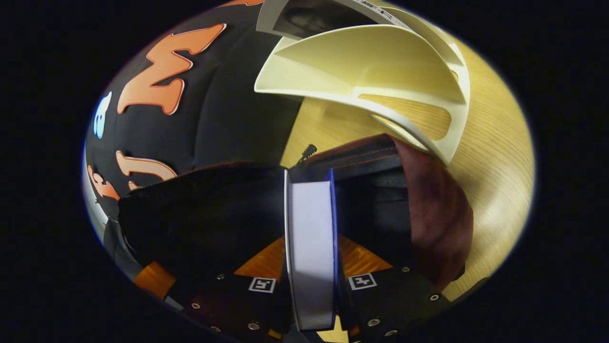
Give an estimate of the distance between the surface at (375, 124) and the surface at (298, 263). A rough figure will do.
221 millimetres
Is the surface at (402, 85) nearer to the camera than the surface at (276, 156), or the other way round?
the surface at (402, 85)
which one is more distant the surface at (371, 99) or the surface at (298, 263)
the surface at (371, 99)
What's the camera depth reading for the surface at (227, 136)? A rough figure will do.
396 millimetres
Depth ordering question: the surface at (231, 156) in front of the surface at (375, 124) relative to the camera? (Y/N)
N
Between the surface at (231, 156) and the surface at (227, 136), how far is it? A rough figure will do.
75 millimetres
